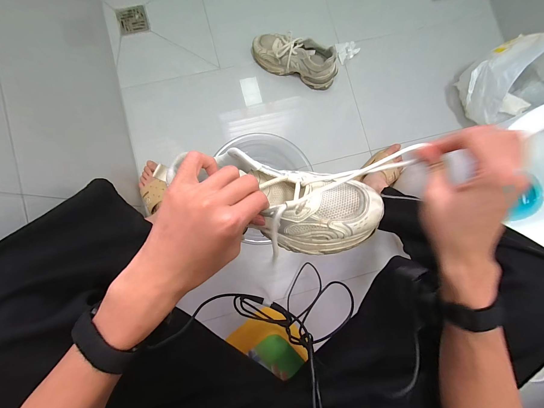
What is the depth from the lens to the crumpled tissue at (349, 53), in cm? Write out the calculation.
Edges: (339, 63), (360, 48)
Real span across the line of sight ≈ 8.8 cm
Span in the image = √((360 - 339)² + (63 - 48)²) = 26 px
Focal length ≈ 230 px
Depth = focal length × real span / span in the image = 230 × 8.8 / 26 = 77.8 cm
